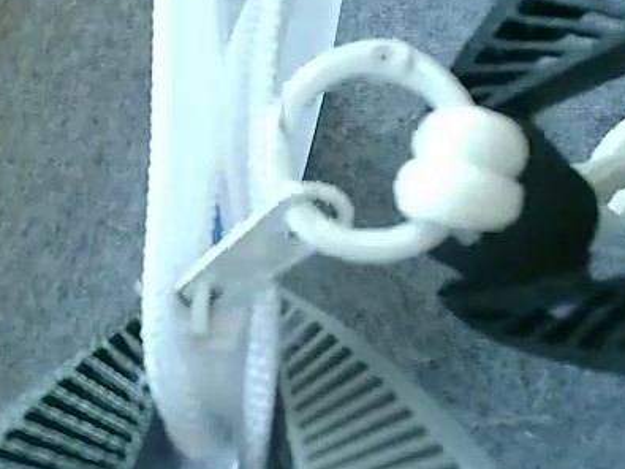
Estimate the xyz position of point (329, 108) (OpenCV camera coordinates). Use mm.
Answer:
(7, -50, 284)

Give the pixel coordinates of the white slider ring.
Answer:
(367, 61)

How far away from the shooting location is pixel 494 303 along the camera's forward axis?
0.092m

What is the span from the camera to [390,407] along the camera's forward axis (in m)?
0.088

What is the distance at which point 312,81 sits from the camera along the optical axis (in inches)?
3.09

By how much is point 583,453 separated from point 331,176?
0.406 feet

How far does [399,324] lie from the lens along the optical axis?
10.15 inches

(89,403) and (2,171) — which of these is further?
(2,171)

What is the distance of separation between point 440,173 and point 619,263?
0.625ft

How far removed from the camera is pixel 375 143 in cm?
27.4

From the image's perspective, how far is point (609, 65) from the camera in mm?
84

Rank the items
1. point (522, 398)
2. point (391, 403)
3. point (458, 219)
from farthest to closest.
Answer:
point (522, 398) → point (391, 403) → point (458, 219)

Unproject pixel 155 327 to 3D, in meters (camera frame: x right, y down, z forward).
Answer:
(-0.018, 0.011, 0.083)

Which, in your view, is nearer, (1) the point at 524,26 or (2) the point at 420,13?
(1) the point at 524,26

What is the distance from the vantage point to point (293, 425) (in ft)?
0.280

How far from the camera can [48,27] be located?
34.8 centimetres

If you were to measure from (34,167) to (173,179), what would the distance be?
27.5cm

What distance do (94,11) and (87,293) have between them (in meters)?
0.140
